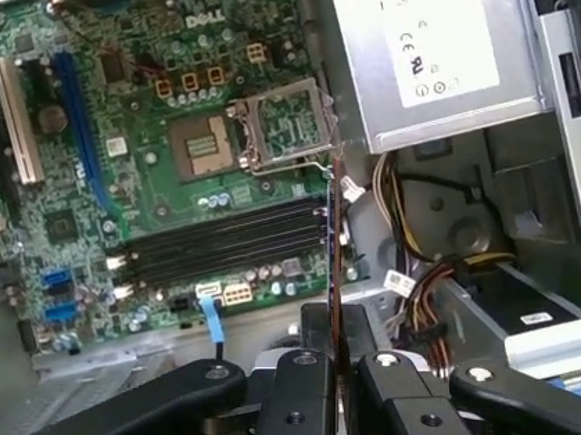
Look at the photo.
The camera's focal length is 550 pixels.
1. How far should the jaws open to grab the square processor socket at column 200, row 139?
1.6 inches
